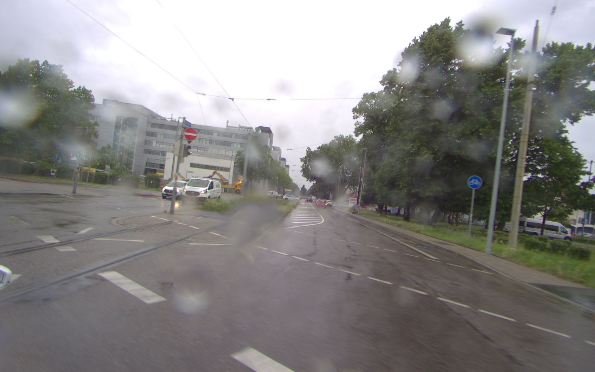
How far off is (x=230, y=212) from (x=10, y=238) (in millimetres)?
12490

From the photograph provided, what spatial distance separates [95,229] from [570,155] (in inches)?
1288

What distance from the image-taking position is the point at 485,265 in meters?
10.2

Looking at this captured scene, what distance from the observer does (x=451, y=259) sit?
10.7 meters

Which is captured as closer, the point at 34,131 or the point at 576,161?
the point at 576,161

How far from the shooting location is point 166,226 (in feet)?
32.2

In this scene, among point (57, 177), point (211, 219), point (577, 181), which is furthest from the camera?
point (57, 177)

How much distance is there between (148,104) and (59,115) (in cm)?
4230

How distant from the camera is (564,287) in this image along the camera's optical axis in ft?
30.9

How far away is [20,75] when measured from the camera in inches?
1671

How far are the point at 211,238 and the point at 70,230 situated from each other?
3348 millimetres

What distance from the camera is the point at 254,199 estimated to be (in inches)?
1532

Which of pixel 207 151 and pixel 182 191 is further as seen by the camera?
pixel 182 191

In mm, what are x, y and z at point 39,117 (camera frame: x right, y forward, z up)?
(-34918, 41204, 9948)

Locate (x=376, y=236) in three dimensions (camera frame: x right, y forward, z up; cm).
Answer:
(393, 1555, -205)

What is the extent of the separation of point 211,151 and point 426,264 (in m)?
10.3

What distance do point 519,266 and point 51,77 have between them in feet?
187

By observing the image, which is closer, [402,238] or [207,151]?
[207,151]

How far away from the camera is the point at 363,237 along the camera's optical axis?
14.1 metres

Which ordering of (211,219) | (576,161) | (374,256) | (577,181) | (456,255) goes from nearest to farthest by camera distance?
1. (374,256)
2. (456,255)
3. (211,219)
4. (576,161)
5. (577,181)

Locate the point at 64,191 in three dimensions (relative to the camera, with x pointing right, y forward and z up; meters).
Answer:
(-16.11, 21.02, 0.18)

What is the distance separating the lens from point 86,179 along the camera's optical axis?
4124cm

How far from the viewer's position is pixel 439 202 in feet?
112
